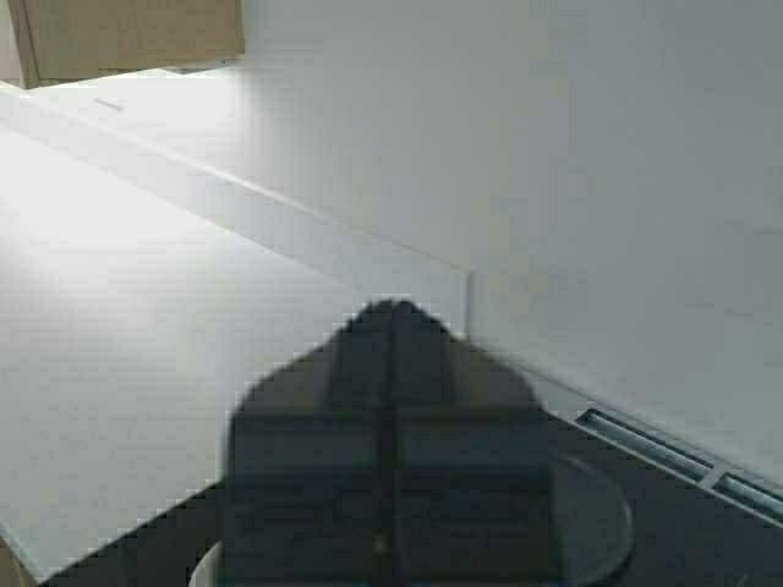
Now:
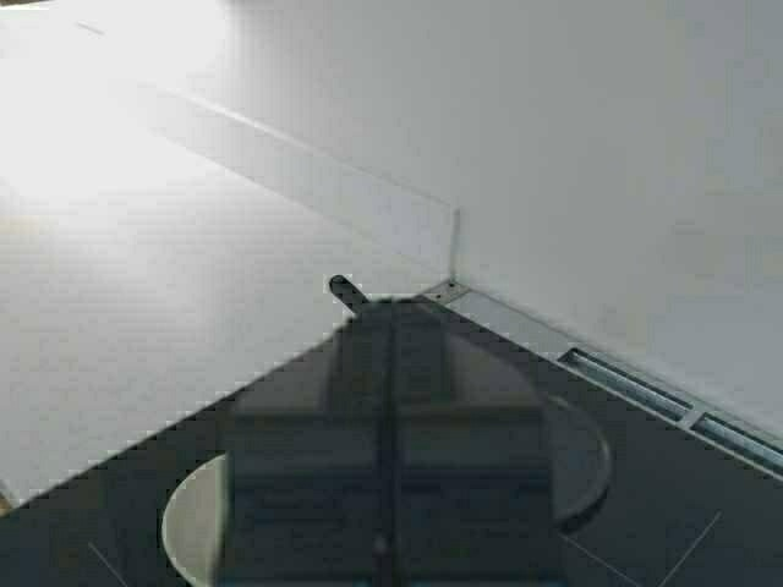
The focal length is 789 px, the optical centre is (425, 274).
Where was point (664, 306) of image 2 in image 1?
[679, 364]
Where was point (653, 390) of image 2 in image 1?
[672, 449]
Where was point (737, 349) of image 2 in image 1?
[754, 406]
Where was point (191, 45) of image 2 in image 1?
[203, 117]
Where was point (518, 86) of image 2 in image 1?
[525, 151]
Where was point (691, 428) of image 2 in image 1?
[711, 487]
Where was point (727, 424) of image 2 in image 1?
[747, 483]
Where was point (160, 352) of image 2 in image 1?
[177, 423]
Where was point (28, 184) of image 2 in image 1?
[45, 256]
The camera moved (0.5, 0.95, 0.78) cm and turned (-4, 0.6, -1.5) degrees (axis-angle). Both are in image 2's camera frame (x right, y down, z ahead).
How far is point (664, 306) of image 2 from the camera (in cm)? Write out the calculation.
Match in image 1: (679, 364)
Lens distortion: small
With the camera's turn undone = (679, 364) rotated by (4, -0.6, 1.5) degrees = (667, 315)
Parallax in y = 315 - 306 = 9 px, too small to triangulate
Depth ≈ 75.7 cm
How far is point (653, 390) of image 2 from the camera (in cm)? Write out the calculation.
Match in image 1: (672, 449)
Lens distortion: small
With the camera's turn undone = (672, 449) rotated by (4, -0.6, 1.5) degrees = (656, 398)
Parallax in y = 398 - 390 = 8 px, too small to triangulate
Depth ≈ 78.1 cm
